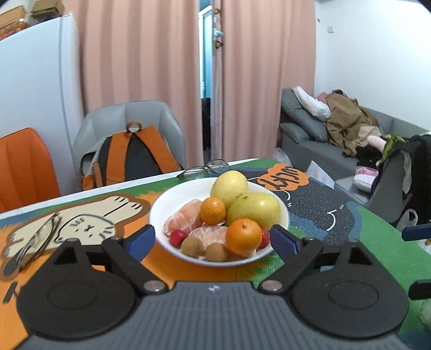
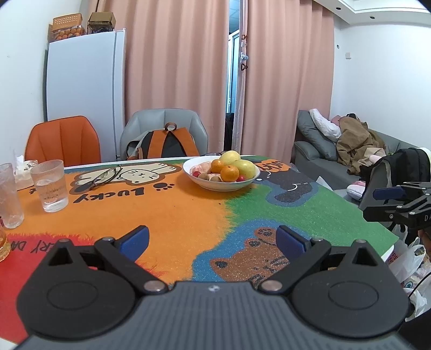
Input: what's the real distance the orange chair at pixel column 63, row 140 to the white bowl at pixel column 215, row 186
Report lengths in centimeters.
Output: Best guess: 101.5 cm.
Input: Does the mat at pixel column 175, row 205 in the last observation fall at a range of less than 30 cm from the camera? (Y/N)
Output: N
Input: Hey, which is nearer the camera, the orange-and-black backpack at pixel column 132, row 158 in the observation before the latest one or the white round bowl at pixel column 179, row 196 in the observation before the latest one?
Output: Should be the white round bowl.
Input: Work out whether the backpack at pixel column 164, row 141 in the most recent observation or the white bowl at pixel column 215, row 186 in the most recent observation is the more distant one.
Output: The more distant is the backpack.
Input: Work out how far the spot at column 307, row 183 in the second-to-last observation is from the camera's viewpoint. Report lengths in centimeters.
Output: About 44.0 cm from the camera.
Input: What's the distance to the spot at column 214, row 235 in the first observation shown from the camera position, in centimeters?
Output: Roughly 25.5 cm.
